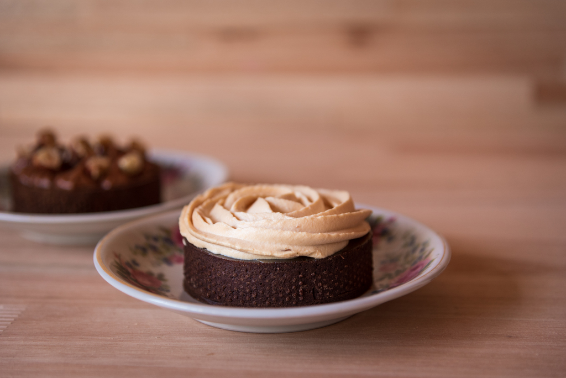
> Which measures more along its longest side: the floral patterned plate at column 162, row 273 or the blurred cake in background at column 82, row 176?
A. the blurred cake in background B. the floral patterned plate
B
> Determine the length of the dessert on plate at column 276, row 245.
A. 0.353 metres B. 0.036 metres C. 0.165 metres D. 0.077 metres
D
> Say how far the floral patterned plate at column 162, row 273 is from the blurred cake in background at column 82, row 176.
A. 0.179 metres B. 0.099 metres
B
